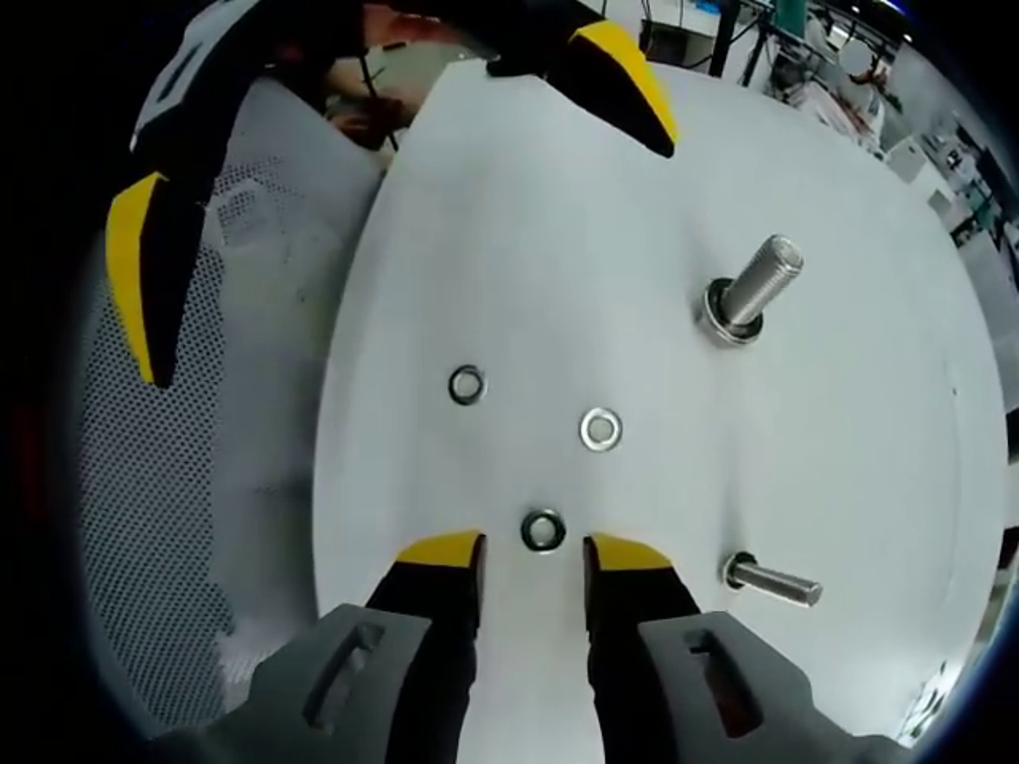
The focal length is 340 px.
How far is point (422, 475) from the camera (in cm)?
14.6
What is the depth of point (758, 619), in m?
0.109
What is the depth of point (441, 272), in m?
0.177
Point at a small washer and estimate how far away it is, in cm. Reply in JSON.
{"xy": [543, 529], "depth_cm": 13.5}
